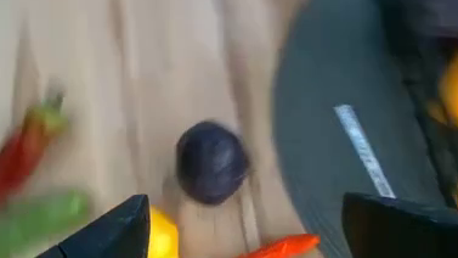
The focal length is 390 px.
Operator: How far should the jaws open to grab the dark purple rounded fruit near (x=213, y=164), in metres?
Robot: Around 0.05 m
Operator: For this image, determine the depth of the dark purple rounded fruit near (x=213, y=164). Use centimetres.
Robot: Around 29 cm
